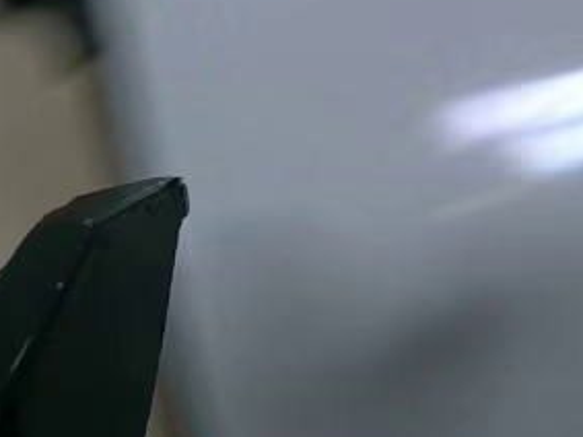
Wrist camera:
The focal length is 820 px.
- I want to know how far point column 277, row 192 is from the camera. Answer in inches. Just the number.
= 5.6
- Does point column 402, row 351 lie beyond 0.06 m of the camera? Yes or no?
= Yes
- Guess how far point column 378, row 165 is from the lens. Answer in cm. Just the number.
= 14.3
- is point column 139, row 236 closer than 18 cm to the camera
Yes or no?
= Yes
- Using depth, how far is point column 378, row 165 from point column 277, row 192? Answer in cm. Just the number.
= 1.8
